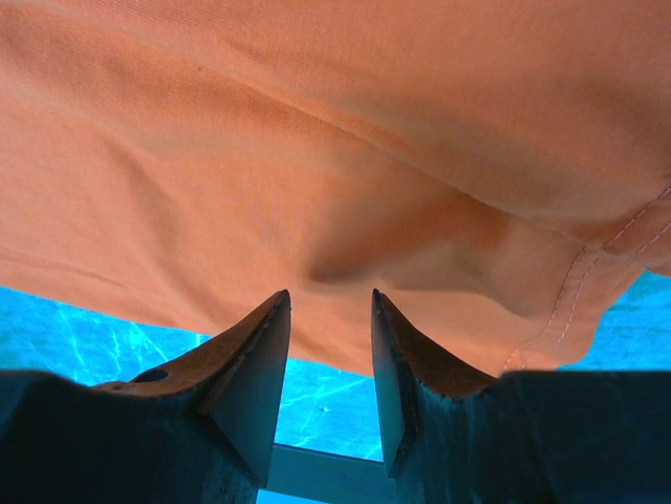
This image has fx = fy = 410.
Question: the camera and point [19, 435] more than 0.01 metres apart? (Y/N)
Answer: Y

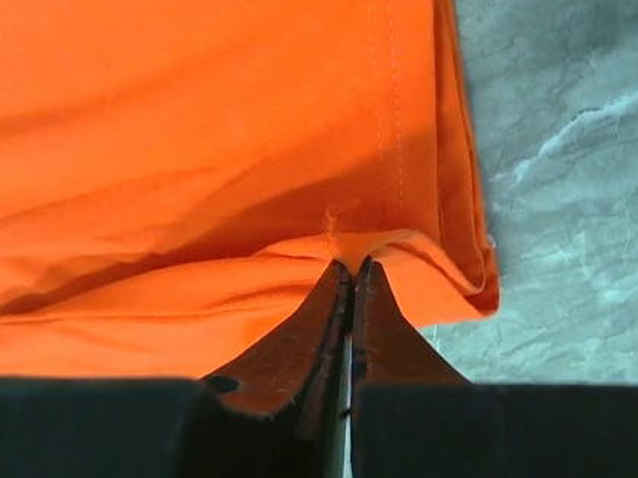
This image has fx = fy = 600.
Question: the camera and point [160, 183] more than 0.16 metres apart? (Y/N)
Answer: Y

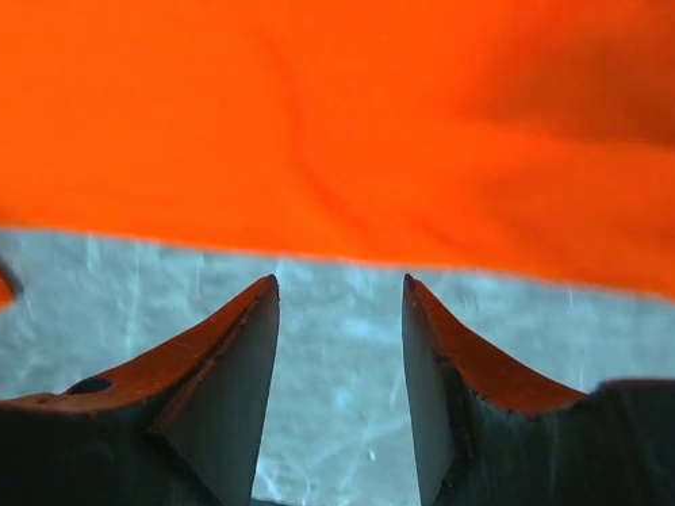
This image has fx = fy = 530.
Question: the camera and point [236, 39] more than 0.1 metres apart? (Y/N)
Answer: Y

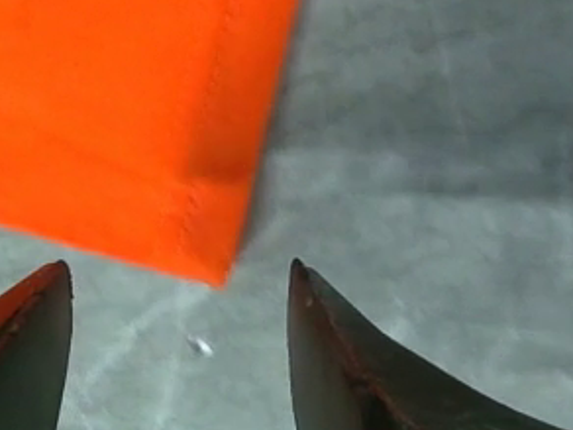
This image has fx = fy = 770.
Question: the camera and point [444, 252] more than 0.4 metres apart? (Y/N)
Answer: N

